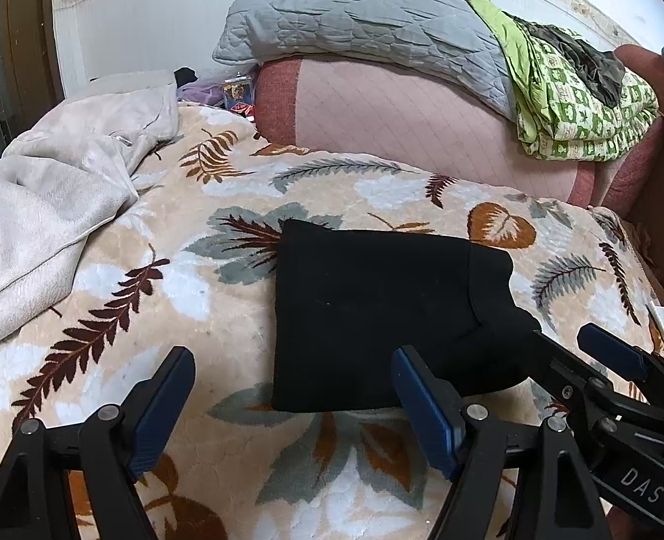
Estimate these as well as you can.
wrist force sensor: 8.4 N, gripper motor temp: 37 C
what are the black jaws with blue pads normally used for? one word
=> Gripping
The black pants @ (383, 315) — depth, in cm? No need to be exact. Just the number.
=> 21
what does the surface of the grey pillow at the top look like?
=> It has a stitched, quilted texture.
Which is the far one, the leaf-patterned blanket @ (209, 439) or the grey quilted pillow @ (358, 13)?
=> grey quilted pillow
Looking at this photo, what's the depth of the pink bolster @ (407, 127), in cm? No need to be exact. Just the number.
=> 51
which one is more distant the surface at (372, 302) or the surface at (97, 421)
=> surface at (372, 302)
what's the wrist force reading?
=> The wrist force sensor reads 8.4 N.
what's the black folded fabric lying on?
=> a patterned blanket
